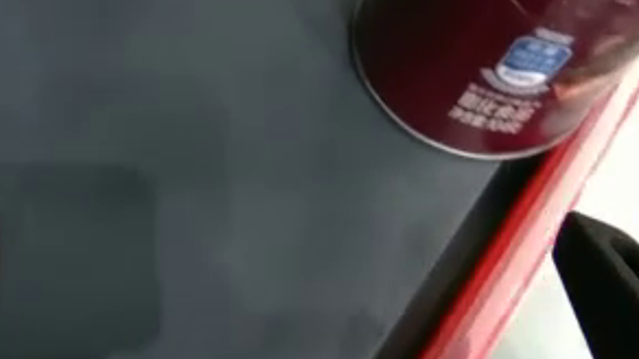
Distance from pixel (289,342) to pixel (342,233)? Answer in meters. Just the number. 0.03
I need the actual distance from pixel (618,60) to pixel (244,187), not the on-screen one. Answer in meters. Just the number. 0.08
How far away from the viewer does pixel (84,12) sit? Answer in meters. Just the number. 0.19
